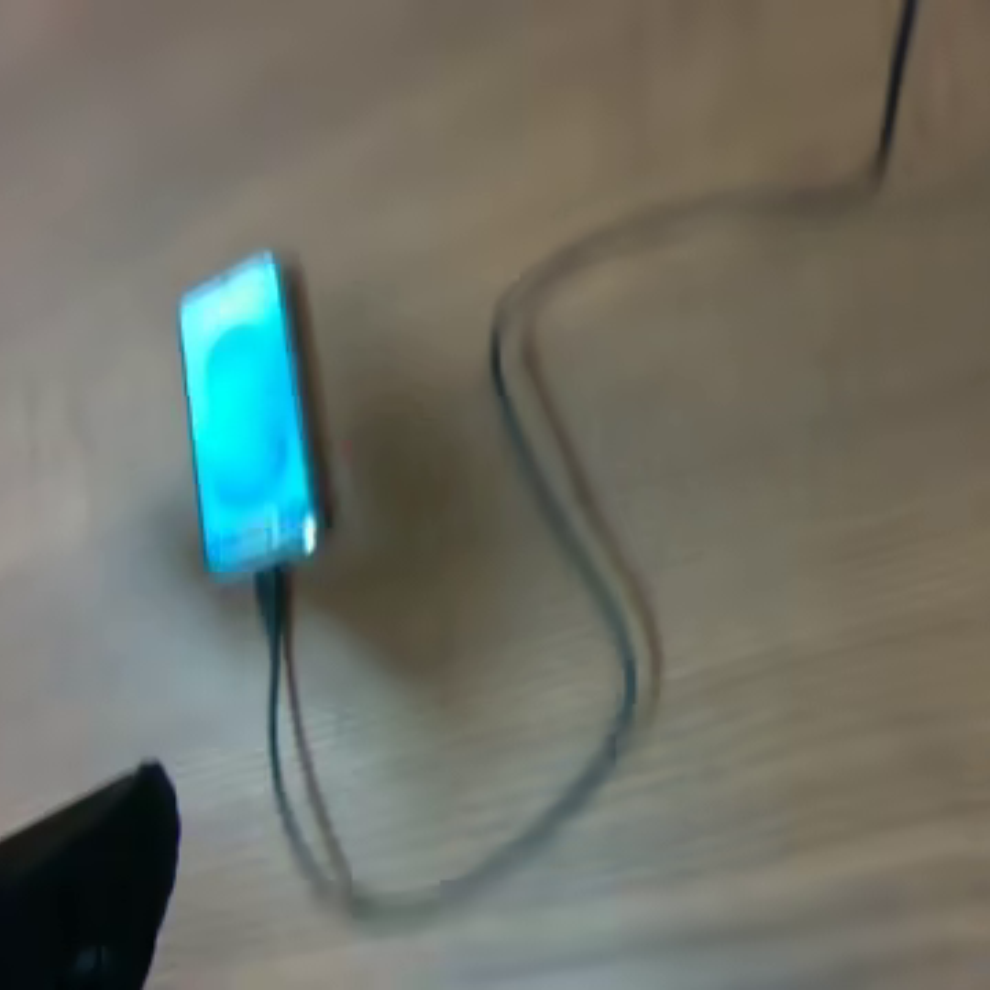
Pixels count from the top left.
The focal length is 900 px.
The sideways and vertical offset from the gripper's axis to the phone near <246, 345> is 17.5 centimeters left and 4.2 centimeters down.
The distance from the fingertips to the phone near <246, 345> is 38.8 centimeters.
